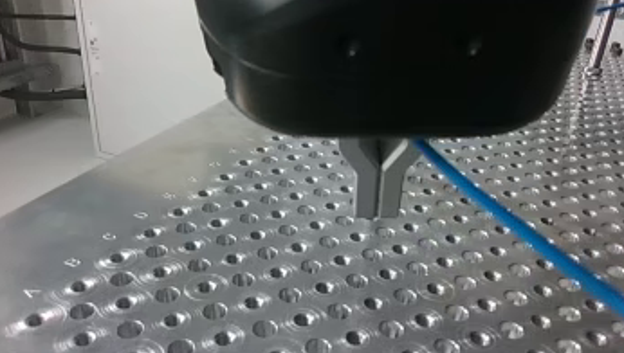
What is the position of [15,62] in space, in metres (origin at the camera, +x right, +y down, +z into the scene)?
(-1.001, -0.387, 1.908)

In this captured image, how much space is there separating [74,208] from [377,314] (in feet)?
0.477

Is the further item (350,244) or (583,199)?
(583,199)

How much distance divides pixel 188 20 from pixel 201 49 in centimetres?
7.7

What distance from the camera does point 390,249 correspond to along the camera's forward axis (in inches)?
9.44

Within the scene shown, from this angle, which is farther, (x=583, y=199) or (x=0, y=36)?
(x=0, y=36)

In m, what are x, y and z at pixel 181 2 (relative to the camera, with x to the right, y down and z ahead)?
(-0.333, -0.445, 1.423)

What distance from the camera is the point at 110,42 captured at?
5.173 feet

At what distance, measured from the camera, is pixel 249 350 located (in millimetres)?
183

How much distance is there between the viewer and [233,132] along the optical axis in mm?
341

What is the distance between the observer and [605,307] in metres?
0.215

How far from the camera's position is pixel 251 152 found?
0.318m

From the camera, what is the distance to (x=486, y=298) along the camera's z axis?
21.5cm

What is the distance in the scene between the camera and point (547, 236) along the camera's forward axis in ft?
0.846

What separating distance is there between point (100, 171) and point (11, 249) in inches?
2.77

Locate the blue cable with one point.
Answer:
(559,262)

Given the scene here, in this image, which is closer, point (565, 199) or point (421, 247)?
point (421, 247)

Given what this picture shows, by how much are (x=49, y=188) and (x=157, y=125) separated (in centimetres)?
34.1
